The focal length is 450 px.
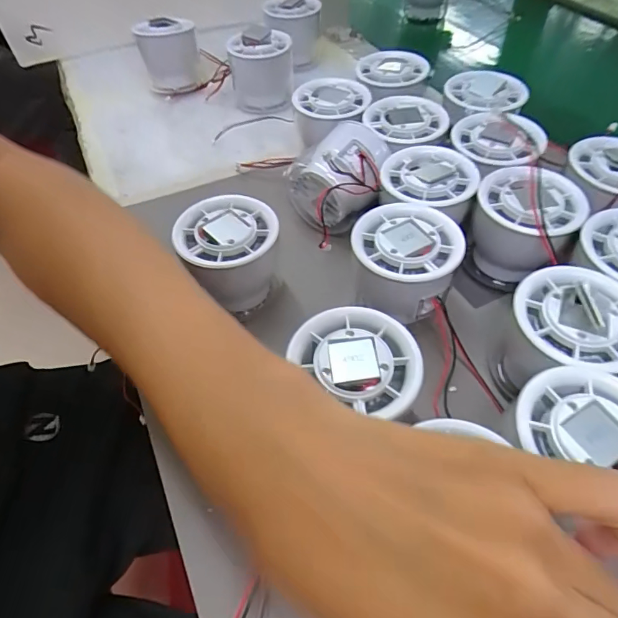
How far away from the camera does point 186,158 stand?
38.8 centimetres

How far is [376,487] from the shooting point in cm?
12.0

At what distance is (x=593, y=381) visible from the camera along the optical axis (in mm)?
181

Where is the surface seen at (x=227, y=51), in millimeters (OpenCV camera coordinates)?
(-72, -227, 393)

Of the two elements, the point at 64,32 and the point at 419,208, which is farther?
the point at 64,32

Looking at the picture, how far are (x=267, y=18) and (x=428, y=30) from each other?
0.28m

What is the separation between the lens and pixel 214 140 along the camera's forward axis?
1.269 ft

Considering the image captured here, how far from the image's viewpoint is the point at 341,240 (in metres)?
0.31

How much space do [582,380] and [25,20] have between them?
1.949 ft

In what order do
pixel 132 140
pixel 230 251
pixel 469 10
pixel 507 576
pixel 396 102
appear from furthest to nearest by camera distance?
1. pixel 469 10
2. pixel 132 140
3. pixel 396 102
4. pixel 230 251
5. pixel 507 576

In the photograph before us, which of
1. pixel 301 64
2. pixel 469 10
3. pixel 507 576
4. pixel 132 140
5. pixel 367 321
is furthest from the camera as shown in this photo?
pixel 469 10

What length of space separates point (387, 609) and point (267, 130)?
368 millimetres

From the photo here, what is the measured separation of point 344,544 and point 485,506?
0.04 m

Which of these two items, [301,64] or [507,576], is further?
[301,64]

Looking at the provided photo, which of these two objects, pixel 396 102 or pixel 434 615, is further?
pixel 396 102

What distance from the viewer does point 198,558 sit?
193 mm

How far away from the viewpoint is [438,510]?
0.11m

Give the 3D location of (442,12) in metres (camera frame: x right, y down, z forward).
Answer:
(0.175, -0.390, 0.586)

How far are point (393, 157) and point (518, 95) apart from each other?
112 millimetres

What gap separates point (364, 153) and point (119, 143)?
0.25 meters

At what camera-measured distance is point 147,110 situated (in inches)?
17.06

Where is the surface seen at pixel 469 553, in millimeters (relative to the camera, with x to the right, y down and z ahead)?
(37, 57, 103)

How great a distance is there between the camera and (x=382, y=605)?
10.5cm
